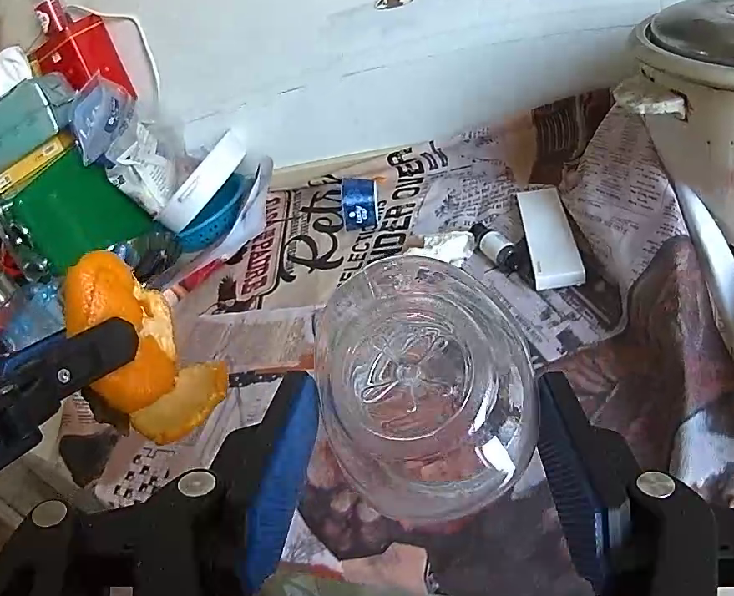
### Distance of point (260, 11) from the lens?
about 64.1 centimeters

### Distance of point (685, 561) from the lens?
about 5.4 centimeters

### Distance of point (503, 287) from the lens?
about 49.5 centimeters

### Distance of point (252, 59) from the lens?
about 70.0 centimeters

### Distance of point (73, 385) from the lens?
about 16.0 centimeters

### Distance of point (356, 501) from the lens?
about 38.1 centimeters

